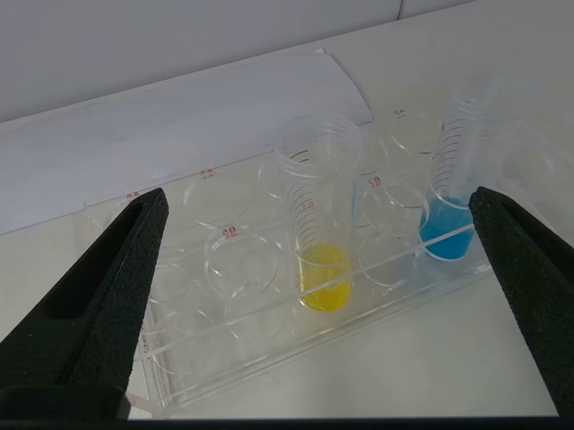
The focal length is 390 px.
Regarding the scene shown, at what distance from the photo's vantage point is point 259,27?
0.34m

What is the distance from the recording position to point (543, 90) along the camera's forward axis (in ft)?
1.06

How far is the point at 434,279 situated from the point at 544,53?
269mm

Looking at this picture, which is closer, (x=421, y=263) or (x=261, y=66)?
(x=421, y=263)

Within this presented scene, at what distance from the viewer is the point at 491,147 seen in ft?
0.51

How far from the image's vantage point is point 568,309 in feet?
0.25

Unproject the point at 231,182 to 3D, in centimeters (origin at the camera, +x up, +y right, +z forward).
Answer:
(2.3, -3.9, 27.3)

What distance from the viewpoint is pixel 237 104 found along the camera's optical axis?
313mm

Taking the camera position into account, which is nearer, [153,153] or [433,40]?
[153,153]

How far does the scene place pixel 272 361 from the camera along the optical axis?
209 mm

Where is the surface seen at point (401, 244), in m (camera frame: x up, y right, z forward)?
(-0.019, 0.072, 0.242)

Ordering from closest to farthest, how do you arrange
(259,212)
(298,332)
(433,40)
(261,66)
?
(298,332) < (259,212) < (261,66) < (433,40)

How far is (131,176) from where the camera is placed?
27.7 centimetres

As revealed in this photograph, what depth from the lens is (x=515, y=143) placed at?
0.29 m

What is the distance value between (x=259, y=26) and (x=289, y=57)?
0.04 m

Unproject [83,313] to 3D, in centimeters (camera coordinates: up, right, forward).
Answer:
(-2.0, -4.0, 7.6)

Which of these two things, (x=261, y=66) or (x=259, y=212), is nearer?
(x=259, y=212)

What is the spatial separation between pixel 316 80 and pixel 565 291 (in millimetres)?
283

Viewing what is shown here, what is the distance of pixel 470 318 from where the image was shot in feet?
0.72

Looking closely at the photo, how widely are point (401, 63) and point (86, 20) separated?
258mm

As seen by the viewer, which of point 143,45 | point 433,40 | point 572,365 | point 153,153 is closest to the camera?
point 572,365

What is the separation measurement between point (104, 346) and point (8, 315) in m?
0.20

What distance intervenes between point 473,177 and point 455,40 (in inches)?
10.11
